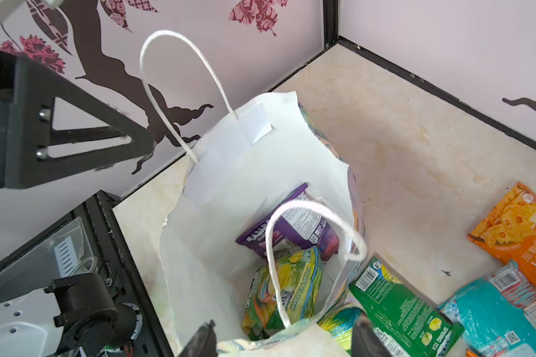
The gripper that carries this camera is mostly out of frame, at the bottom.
Question: Quick check: fingertips to the purple packet, along the approach axis, how far? Round it.
Answer: 27 centimetres.

Question: To grab the purple packet, do I steer left or right?
Answer: Right.

